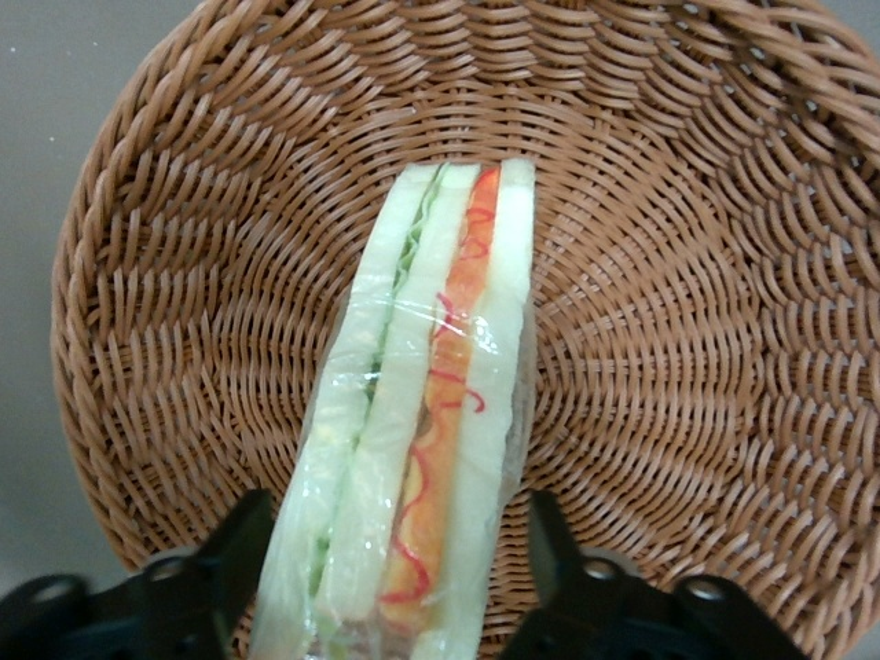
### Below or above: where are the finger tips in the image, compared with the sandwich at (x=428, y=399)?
below

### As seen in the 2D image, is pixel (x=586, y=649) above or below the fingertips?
below

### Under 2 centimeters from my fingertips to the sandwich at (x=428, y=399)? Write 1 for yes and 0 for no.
0

